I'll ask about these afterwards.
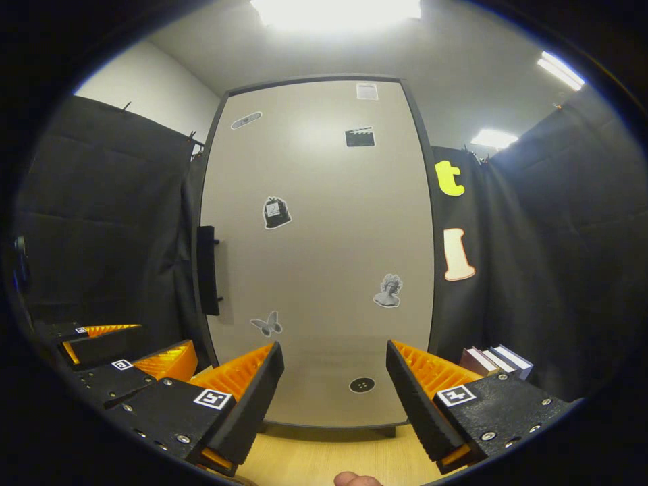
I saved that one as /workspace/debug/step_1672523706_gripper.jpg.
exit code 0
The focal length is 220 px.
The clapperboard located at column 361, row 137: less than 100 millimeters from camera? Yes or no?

No.

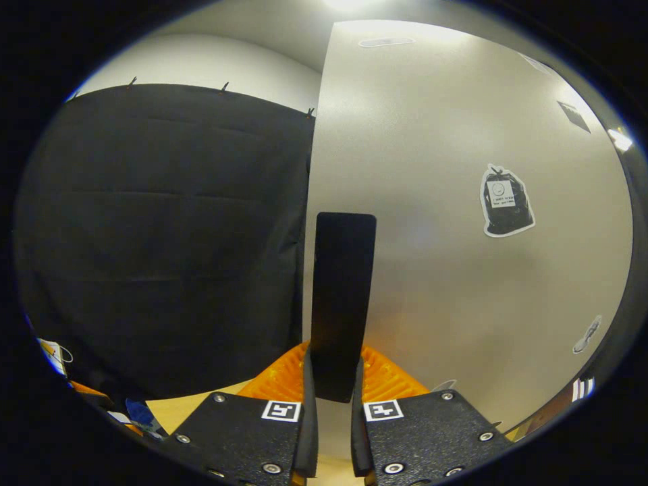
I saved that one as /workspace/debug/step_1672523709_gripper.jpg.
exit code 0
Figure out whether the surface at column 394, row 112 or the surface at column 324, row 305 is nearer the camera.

The surface at column 324, row 305.

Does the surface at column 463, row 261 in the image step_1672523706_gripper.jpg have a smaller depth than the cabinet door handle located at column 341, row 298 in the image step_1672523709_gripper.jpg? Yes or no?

No.

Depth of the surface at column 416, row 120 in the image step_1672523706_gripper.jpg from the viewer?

About 283 millimeters.

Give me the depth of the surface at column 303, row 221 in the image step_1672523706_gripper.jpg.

About 302 millimeters.

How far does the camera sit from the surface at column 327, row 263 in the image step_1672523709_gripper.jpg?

About 115 millimeters.

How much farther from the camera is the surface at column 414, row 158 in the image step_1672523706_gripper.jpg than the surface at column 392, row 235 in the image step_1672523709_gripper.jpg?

143 millimeters.

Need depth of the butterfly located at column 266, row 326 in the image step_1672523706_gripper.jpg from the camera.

About 302 millimeters.

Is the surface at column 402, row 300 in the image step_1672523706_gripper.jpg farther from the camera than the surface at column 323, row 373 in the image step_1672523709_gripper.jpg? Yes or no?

Yes.

